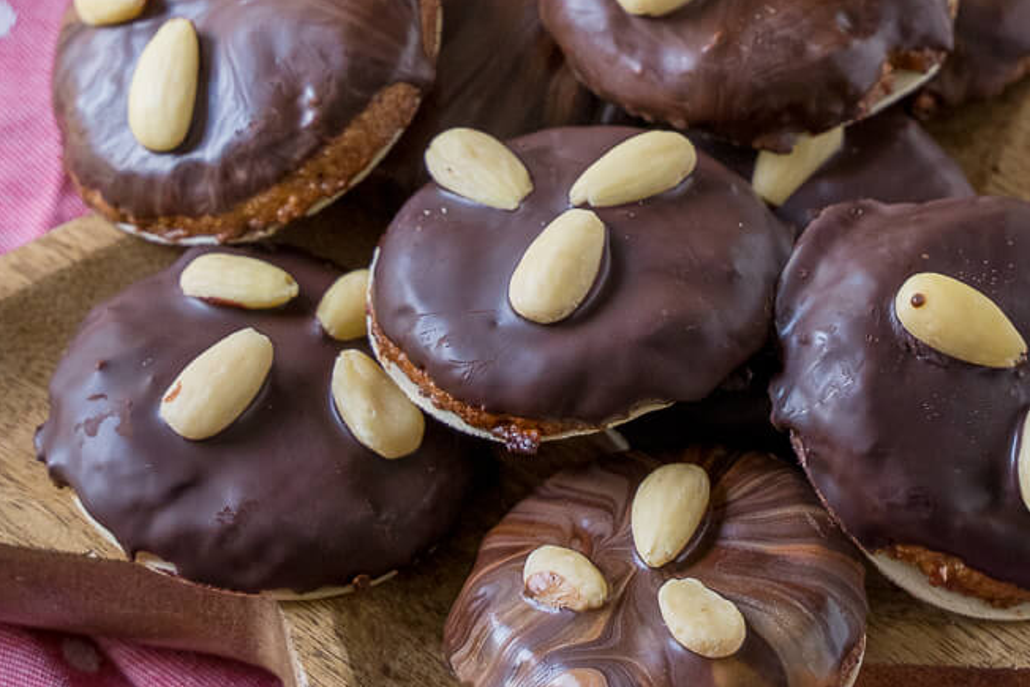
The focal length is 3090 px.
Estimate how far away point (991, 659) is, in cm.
46.8
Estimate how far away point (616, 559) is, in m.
0.451
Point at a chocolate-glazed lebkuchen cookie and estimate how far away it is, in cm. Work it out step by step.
Pixel: (248, 428)
Opposite edges: (65, 356), (457, 510)
Span in pixels = sqrt((457 - 65)^2 + (510 - 356)^2) = 421 px
Real span: about 6.4 cm
Distance from the camera = focal length * real span / span in pixels = 3090 * 6.4 / 421 = 47.0 cm
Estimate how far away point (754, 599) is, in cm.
44.4
